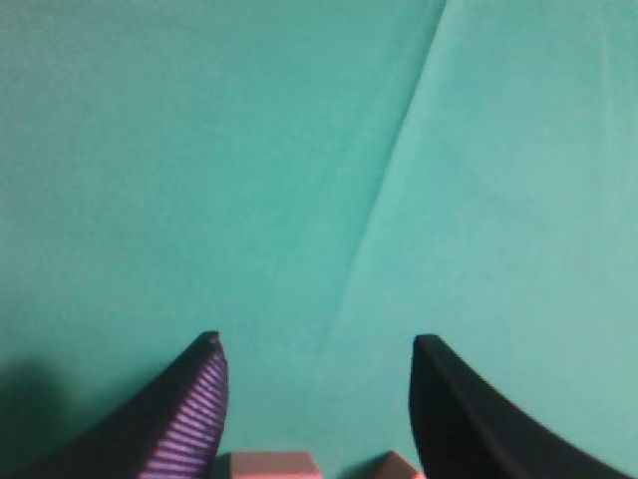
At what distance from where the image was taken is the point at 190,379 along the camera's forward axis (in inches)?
3.62

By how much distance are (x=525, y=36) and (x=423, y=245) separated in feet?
0.380

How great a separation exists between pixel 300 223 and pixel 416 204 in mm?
52

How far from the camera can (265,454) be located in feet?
0.603

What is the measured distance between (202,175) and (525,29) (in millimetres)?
167

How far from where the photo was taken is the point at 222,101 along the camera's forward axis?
0.687ft

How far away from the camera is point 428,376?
0.102m

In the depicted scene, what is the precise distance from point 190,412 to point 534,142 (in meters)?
0.198

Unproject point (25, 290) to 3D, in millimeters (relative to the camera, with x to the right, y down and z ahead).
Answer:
(-108, 25, 180)

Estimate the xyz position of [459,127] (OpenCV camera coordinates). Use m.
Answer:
(0.062, -0.043, 0.222)

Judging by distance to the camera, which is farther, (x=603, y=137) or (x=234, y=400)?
(x=603, y=137)

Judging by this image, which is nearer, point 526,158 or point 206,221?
point 206,221

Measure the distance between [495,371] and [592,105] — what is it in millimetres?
134

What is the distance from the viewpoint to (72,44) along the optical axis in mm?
205

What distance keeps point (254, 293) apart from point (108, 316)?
0.054m

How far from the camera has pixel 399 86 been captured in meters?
0.222

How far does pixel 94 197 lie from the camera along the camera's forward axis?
0.635 feet

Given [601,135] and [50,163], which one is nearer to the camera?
[50,163]

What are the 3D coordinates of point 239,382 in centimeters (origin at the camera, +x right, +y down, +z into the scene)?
(-3.1, 6.2, 18.8)

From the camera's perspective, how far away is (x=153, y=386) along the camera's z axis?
0.090m

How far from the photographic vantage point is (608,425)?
211 mm
